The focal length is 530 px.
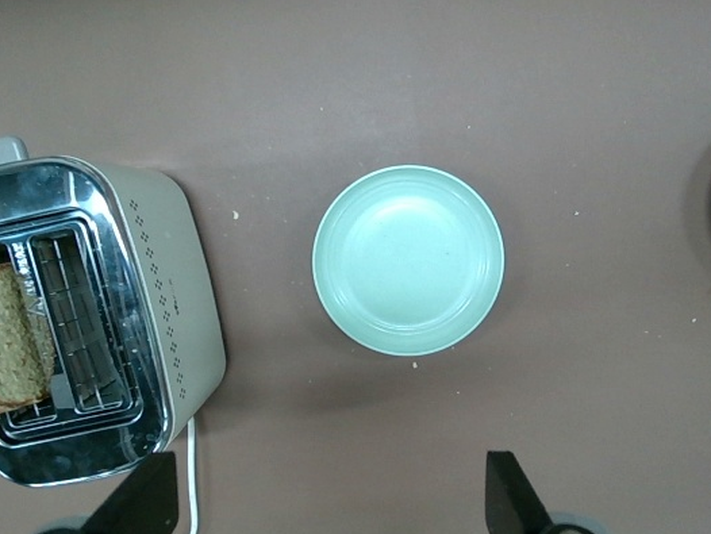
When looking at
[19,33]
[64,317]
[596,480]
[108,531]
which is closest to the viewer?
[108,531]

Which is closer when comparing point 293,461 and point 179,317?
point 179,317

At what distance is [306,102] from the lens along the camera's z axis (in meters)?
0.547

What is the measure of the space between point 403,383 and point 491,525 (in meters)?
0.440

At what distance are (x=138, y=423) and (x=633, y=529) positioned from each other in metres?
0.555

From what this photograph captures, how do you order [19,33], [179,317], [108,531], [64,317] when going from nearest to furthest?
[108,531], [64,317], [179,317], [19,33]

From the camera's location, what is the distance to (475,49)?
0.537 metres

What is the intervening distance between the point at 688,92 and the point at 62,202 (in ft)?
1.965

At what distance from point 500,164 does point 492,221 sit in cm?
6.6

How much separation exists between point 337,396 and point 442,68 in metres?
0.370

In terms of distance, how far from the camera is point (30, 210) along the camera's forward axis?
380 millimetres

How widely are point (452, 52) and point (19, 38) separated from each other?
44.9 cm

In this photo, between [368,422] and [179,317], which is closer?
[179,317]

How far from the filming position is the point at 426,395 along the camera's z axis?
0.581 metres

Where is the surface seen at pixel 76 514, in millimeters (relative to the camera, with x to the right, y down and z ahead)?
(-320, 284, 605)

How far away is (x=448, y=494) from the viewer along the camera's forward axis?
0.594 meters

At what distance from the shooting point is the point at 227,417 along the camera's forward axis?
588 millimetres

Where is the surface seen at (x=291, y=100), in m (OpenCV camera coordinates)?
(-0.067, -0.174, 0.547)

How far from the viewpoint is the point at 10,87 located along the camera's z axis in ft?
1.808

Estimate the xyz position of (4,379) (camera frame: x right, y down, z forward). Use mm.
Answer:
(-249, 80, 375)

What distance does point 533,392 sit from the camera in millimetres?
579

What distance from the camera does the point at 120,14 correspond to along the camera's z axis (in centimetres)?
54.0

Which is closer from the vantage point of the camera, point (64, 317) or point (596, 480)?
point (64, 317)
